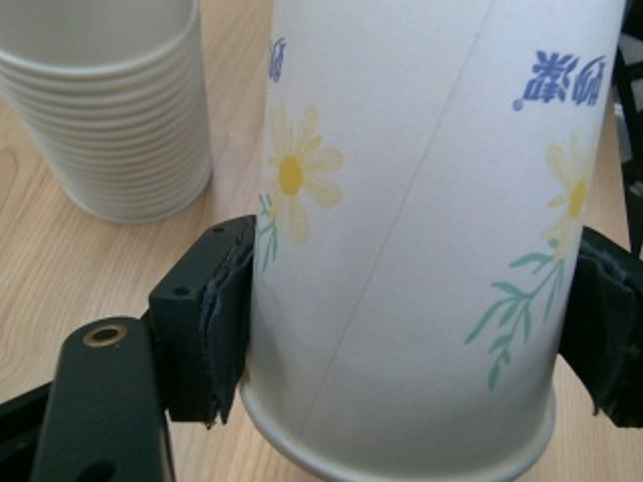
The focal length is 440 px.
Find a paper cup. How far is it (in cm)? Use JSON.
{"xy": [435, 97], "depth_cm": 5.8}
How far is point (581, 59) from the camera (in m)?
0.059
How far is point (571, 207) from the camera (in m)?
0.068
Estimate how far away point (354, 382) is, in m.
0.071
